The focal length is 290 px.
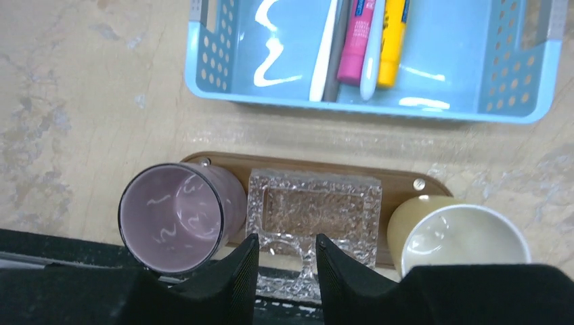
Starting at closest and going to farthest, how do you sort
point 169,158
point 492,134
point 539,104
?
1. point 539,104
2. point 492,134
3. point 169,158

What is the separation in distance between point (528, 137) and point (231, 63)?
32.5 cm

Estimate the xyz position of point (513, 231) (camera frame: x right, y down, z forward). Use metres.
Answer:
(0.143, 0.042, 0.187)

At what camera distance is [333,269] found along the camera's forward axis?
9.4cm

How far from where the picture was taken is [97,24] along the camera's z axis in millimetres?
353

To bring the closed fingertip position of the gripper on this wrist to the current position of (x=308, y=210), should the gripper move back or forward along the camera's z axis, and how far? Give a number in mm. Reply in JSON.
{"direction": "forward", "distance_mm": 79}

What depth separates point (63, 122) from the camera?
0.36 m

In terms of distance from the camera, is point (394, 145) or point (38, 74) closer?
point (394, 145)

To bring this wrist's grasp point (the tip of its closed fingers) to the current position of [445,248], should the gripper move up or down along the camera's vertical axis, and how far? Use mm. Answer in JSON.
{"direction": "down", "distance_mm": 42}

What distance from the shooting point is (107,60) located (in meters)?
0.35

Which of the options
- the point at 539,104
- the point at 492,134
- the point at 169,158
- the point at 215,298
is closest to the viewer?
the point at 215,298

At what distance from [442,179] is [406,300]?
1.011 feet

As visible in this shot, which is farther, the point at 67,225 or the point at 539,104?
the point at 67,225

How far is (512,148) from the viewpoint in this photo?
304mm

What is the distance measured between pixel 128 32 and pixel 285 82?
7.95 inches

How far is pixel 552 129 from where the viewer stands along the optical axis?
0.981ft

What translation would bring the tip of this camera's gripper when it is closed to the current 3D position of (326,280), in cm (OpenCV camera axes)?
(1.5, 0.7, -3.6)

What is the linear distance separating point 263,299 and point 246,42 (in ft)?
0.97

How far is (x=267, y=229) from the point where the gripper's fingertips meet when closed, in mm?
85

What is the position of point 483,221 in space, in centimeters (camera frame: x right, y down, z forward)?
(13.2, 3.8, 20.1)

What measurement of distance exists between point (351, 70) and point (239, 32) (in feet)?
0.45

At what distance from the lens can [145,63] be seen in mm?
348

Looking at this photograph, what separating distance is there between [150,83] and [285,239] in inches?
10.09

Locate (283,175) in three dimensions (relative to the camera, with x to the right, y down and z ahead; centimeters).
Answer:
(-0.6, 0.7, 22.7)

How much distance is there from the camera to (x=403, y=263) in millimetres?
195

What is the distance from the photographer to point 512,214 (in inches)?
12.10
